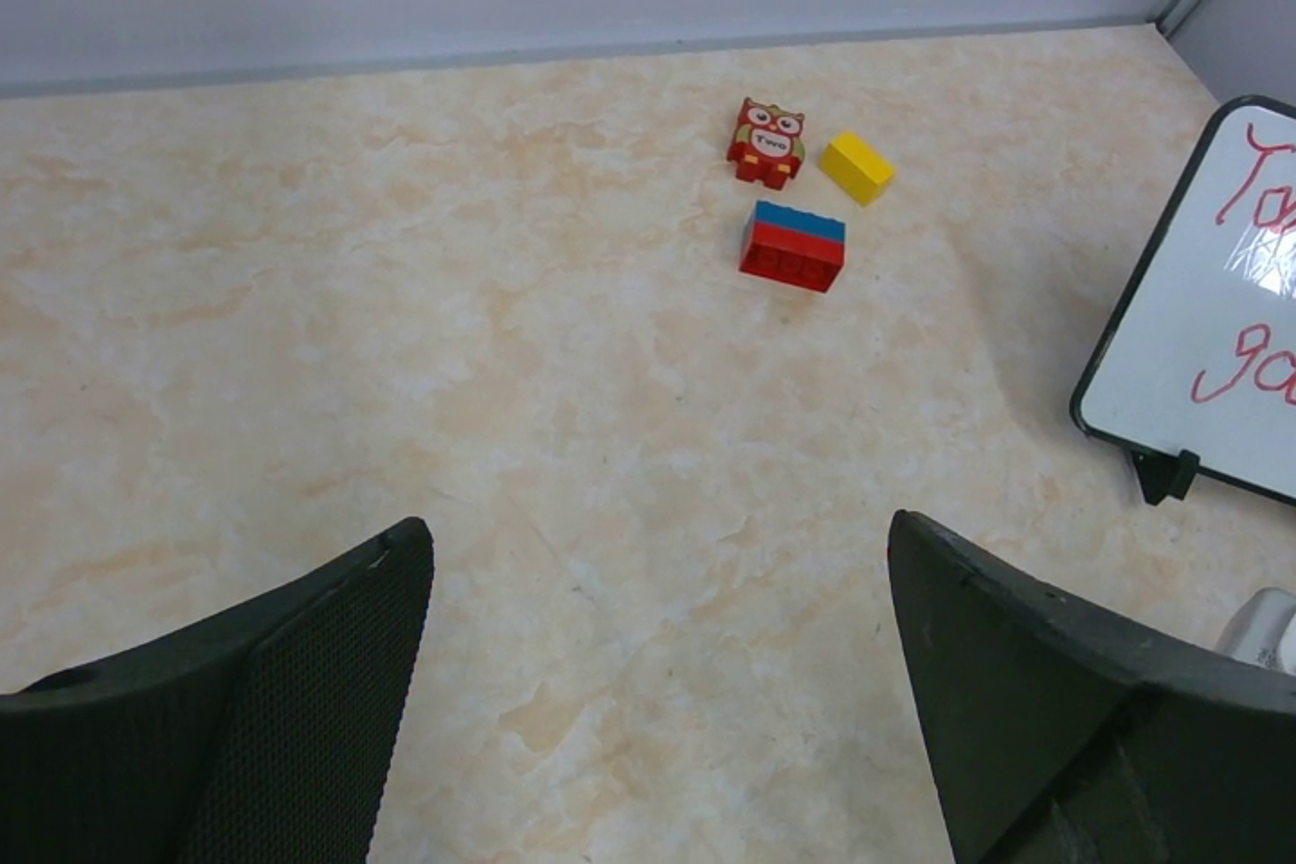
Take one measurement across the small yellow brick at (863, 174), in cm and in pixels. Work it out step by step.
Real span ≈ 5.4 cm
Edge pixels: (830, 143), (883, 192)
Span in pixels = √((883 - 830)² + (192 - 143)²) = 72 px
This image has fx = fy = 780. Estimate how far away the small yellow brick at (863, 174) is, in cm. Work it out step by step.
Depth = focal length · real span / span in pixels = 780 · 5.4 / 72 = 58.5 cm
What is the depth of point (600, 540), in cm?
42.7
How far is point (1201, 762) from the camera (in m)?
0.062
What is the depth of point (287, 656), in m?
0.090
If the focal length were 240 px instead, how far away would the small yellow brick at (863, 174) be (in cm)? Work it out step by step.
Depth = focal length · real span / span in pixels = 240 · 5.4 / 72 = 18.0 cm
